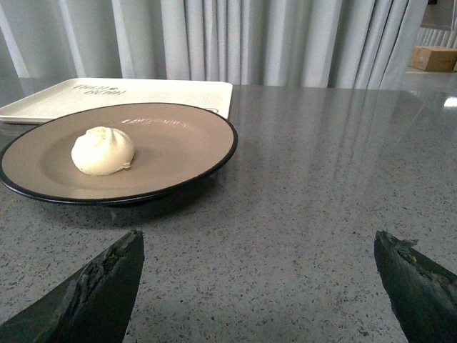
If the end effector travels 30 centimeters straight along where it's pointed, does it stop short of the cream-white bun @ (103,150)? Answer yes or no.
no

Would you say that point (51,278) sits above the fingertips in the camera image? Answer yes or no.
No.

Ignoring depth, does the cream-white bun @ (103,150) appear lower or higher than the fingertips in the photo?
In the photo, the cream-white bun @ (103,150) appears higher than the fingertips.

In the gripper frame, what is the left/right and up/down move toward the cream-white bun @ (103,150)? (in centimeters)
It's 12.4 centimeters left and 4.2 centimeters down.

